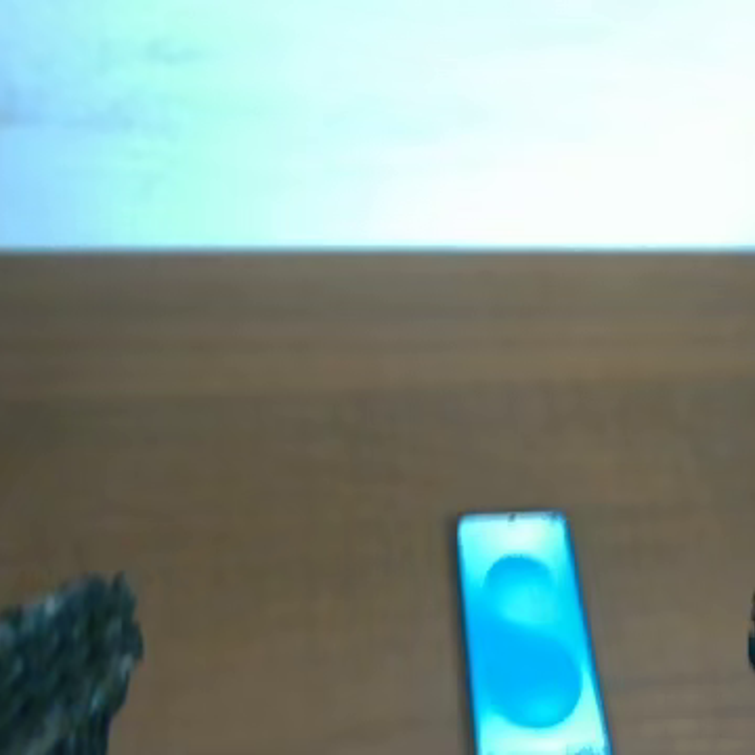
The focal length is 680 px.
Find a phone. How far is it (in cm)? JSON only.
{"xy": [537, 714], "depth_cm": 38.7}
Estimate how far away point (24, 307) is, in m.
0.519
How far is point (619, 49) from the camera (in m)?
0.481
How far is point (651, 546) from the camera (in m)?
0.467
